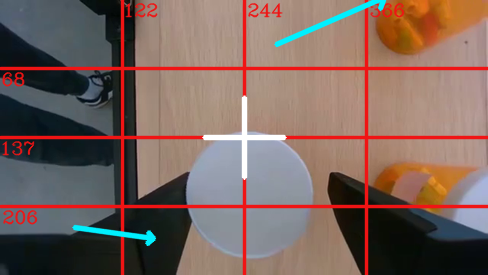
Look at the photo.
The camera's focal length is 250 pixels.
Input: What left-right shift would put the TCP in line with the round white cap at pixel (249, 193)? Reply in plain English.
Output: 0.3 inches left to line up with the round white cap at pixel (249, 193).
